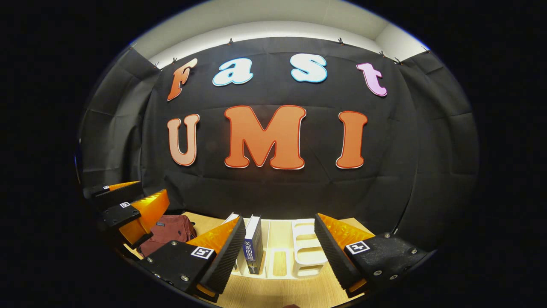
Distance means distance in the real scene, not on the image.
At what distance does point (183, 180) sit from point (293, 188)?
624 millimetres

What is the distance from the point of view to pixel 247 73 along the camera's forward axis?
56.2 cm

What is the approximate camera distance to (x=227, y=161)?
61.2 cm

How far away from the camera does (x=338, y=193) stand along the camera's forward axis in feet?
2.00

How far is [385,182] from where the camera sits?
566 millimetres

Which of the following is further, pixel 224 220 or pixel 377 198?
pixel 224 220

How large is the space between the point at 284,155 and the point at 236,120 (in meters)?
0.27

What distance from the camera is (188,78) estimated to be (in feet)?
1.93

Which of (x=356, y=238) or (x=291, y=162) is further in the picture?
(x=291, y=162)

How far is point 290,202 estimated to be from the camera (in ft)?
2.09

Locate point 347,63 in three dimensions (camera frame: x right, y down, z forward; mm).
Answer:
(399, -588, 507)

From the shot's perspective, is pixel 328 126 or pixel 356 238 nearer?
pixel 356 238

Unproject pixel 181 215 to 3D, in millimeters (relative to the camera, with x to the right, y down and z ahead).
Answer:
(-462, 328, 515)

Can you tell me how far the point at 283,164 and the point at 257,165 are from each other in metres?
0.12

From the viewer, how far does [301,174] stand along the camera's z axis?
59.3cm

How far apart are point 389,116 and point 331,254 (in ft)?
2.58

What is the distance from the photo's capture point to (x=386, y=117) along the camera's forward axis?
1.693ft

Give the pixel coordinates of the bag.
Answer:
[169,231]

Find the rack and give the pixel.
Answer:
[305, 250]
